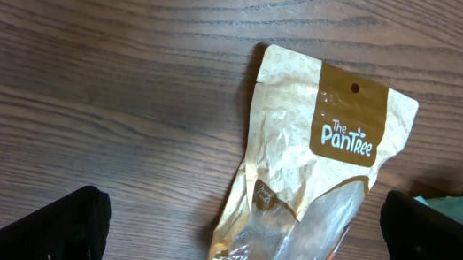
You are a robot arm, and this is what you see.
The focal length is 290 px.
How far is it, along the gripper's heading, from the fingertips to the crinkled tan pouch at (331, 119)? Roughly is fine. 0.11 m.
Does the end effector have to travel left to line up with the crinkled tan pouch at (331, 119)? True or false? False.
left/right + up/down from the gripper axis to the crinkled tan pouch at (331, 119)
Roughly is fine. 0.06 m to the right; 0.03 m down.
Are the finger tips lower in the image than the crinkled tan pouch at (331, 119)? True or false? True.
